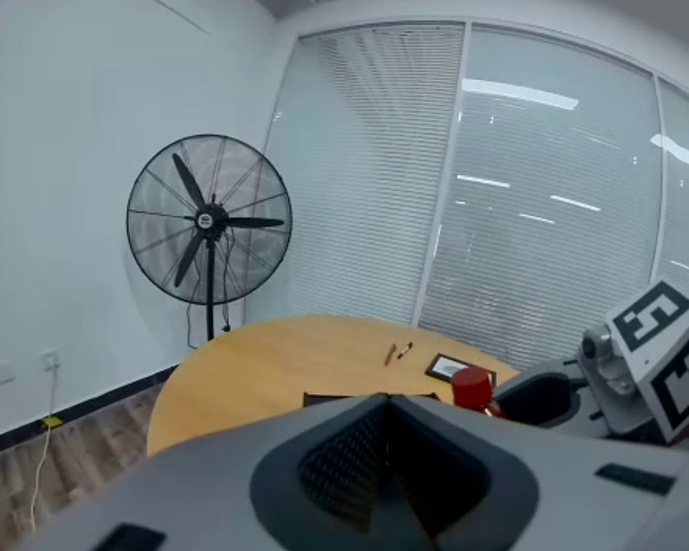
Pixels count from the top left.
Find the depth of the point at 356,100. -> 111 centimetres.
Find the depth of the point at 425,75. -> 95 centimetres.
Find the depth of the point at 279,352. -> 62 centimetres.
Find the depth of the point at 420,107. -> 98 centimetres.
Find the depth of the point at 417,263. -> 105 centimetres.
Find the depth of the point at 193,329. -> 139 centimetres.
